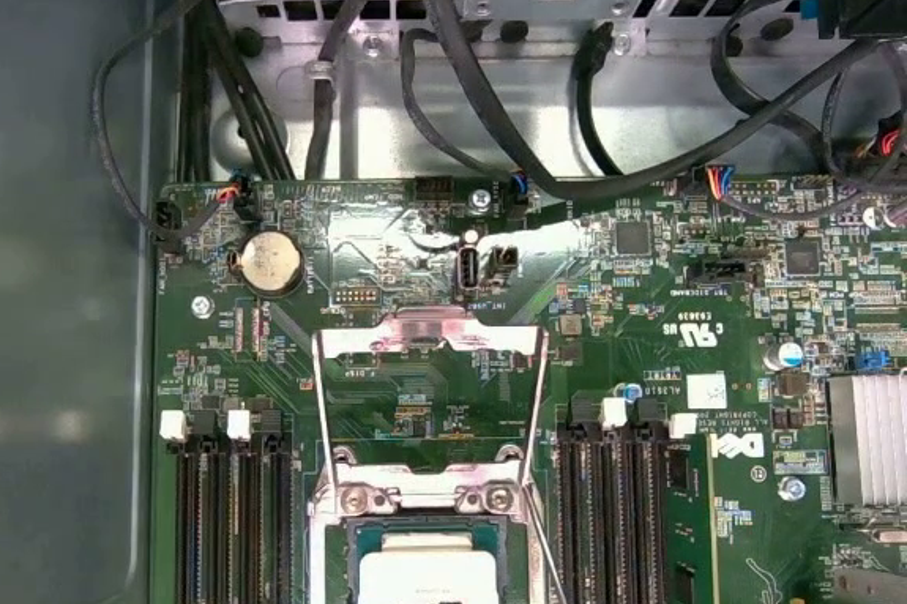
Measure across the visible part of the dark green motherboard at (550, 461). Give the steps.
Physical size ≈ 22.5 cm
Endpoints: (153, 453), (833, 467)
Size in the image = √((833 - 153)² + (467 - 453)²) = 680 px
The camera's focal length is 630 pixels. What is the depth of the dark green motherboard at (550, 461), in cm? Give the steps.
Depth = focal length × physical size / size in the image = 630 × 22.5 / 680 = 20.8 cm
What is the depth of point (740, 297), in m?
0.211
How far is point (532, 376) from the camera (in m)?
0.208
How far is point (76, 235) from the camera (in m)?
0.166
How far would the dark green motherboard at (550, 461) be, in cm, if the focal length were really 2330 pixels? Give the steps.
Depth = focal length × physical size / size in the image = 2330 × 22.5 / 680 = 77.1 cm
